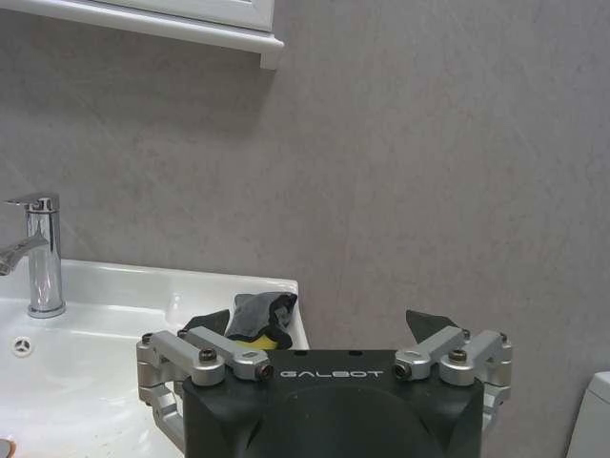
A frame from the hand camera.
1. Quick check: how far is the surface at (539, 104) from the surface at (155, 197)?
27.0 in
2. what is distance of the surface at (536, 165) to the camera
26.2 in
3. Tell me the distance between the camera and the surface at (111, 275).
24.0 in
